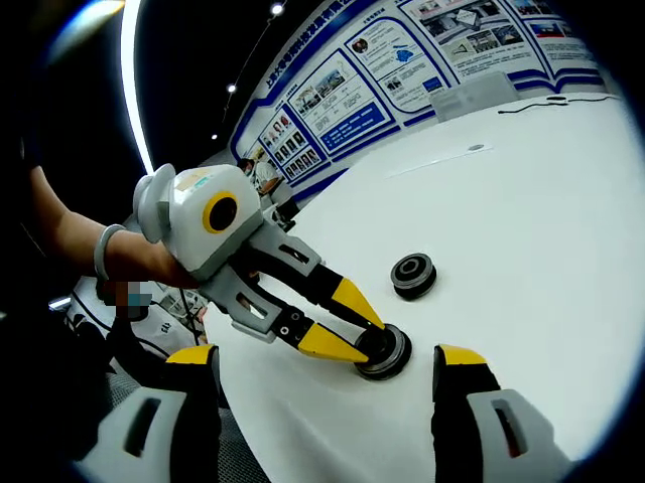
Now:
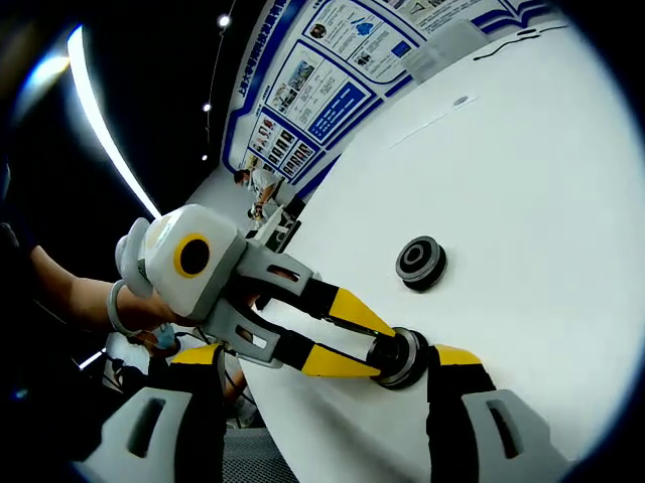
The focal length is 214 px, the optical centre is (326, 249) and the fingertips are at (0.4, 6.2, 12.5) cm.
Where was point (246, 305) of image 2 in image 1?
[248, 277]
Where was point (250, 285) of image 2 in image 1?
[258, 259]
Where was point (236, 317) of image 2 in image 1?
[239, 285]
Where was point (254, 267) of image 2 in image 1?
[266, 242]
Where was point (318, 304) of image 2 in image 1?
[322, 288]
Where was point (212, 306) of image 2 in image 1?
[217, 269]
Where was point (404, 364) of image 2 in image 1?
[388, 356]
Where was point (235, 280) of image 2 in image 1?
[244, 251]
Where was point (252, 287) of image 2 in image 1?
[259, 261]
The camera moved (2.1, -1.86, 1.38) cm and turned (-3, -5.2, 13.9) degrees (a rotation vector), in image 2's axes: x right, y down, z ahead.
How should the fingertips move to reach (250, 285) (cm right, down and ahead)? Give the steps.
Same point in image 1: (258, 259)
Lens distortion: small
With the camera's turn undone = (258, 259) rotated by (3, 5.2, -13.9) degrees = (282, 261)
Parallax in x = 282 - 250 = 32 px
Pixels from centre = 282 - 326 = -44 px
Depth = (focal length × move right - pixels from centre × move ahead) / parallax = (214 × 2.1 - (-44) × 1.38) / 32 = (449.4 - (-60.72)) / 32 = 510.12 / 32 = 15.9 cm
Right of the camera ≈ -6.0 cm
Down from the camera ≈ 2.8 cm
Offset = (right, down, depth) - fingertips = (-6.0, 2.8, 15.9) - (0.4, 6.2, 12.5) = (-6.4, -3.4, 3.4) cm
Would the fingertips close on that exact spot? no
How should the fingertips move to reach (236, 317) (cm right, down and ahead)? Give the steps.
Same point in image 1: (239, 285)
Lens distortion: too large to triangulate
Estimated depth ≈ 13.9 cm
Right of the camera ≈ -6.5 cm
Down from the camera ≈ 4.9 cm
Offset = (right, down, depth) - fingertips = (-6.5, 4.9, 13.9) - (0.4, 6.2, 12.5) = (-6.9, -1.3, 1.4) cm
Would the fingertips close on that exact spot? no
